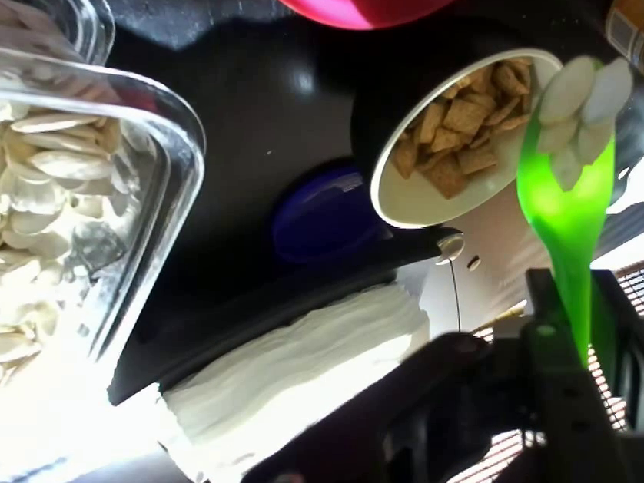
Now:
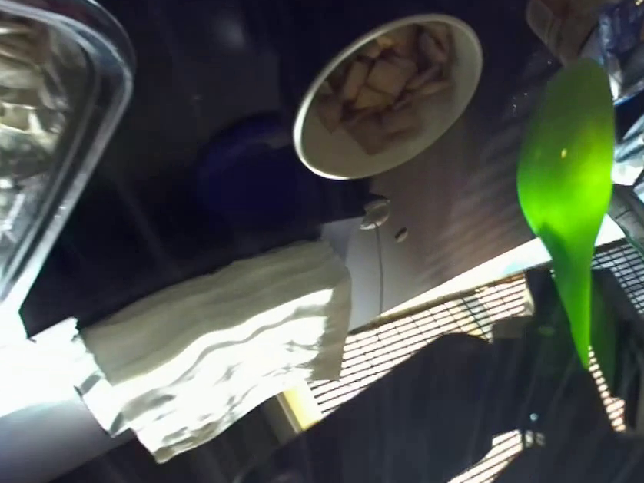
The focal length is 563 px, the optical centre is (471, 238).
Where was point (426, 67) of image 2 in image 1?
[506, 101]
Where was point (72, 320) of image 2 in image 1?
[155, 385]
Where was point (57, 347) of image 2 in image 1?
[140, 412]
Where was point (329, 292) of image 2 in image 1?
[408, 339]
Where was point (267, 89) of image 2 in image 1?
[338, 135]
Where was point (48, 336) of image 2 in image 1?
[131, 402]
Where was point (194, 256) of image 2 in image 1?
[271, 310]
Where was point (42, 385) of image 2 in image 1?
[131, 437]
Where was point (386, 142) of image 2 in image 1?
[464, 183]
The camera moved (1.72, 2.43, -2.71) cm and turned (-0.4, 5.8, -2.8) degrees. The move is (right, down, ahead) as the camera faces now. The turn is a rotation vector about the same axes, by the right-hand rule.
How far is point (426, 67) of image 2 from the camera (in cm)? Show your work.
Match in image 1: (506, 101)
Lens distortion: small
Corrected for the turn = (506, 101) rotated by (0.4, -5.8, 2.8) degrees = (456, 98)
Parallax in y = 98 - 67 = 31 px
Pixels from centre = 98 - 238 = -140 px
Depth = (focal length · move down - pixels from centre · move ahead) / parallax = (563 · 2.43 - (-140) · (-2.71)) / 31 = (1368.09 - 379.4) / 31 = 988.69 / 31 = 31.9 cm
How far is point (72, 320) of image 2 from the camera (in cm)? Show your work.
Match in image 1: (155, 385)
Lens distortion: small
Corrected for the turn = (155, 385) rotated by (0.4, -5.8, 2.8) degrees = (69, 372)
Parallax in y = 372 - 320 = 52 px
Pixels from centre = 372 - 238 = 134 px
Depth = (focal length · move down - pixels from centre · move ahead) / parallax = (563 · 2.43 - 134 · (-2.71)) / 52 = (1368.09 - (-363.14)) / 52 = 1731.23 / 52 = 33.3 cm
